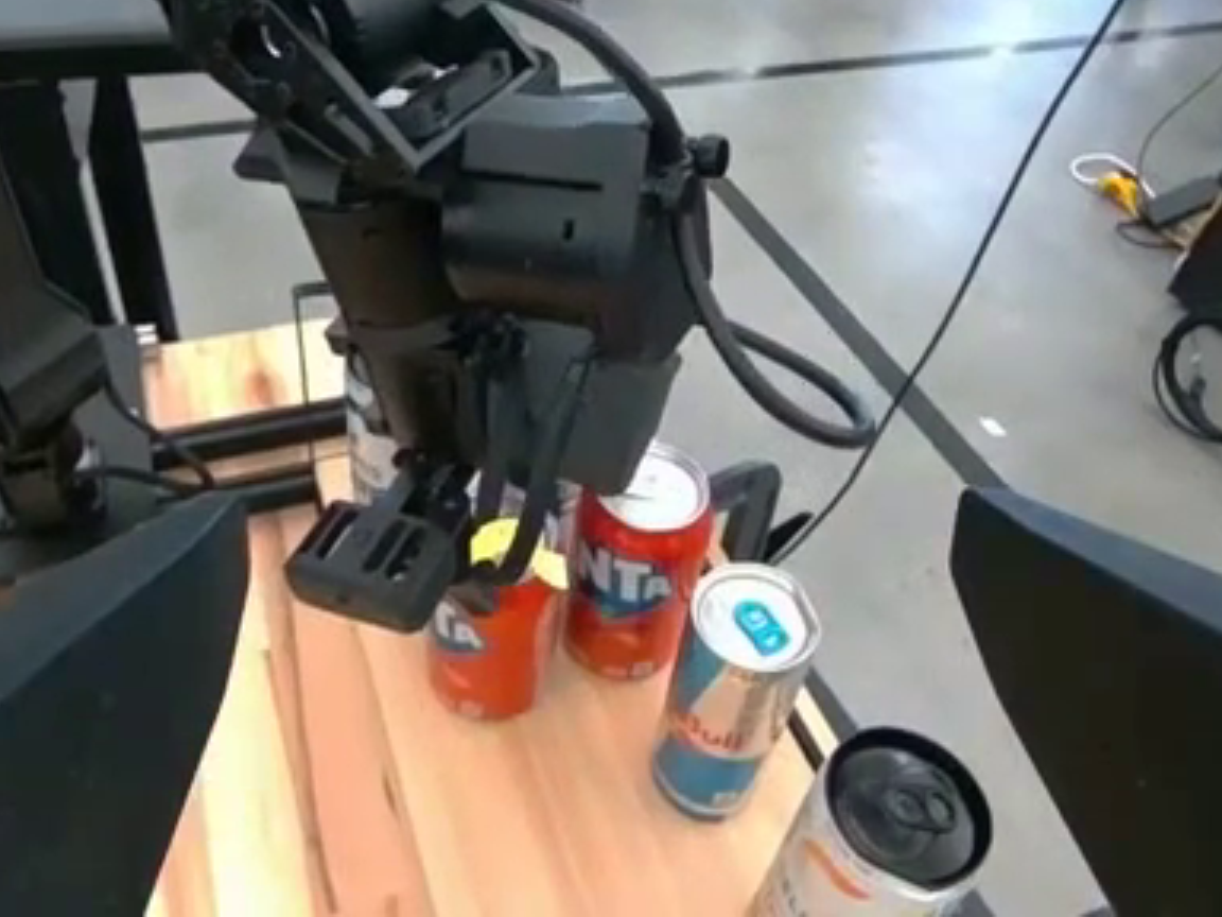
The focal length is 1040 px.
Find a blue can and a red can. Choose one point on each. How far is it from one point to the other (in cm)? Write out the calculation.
Blue can: at (755, 628), depth ≈ 41.6 cm
Red can: at (647, 530), depth ≈ 46.7 cm
Gap in the image plane ≈ 4.9 cm
Depth gap = 46.7 − 41.6 = 5.1 cm
Straight-line distance = √(gap in the image plane² + depth gap²) = √(4.9² + 5.1²) = 7.1 cm
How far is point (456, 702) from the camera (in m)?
0.51
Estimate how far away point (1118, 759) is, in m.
0.08
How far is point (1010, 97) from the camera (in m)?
3.16
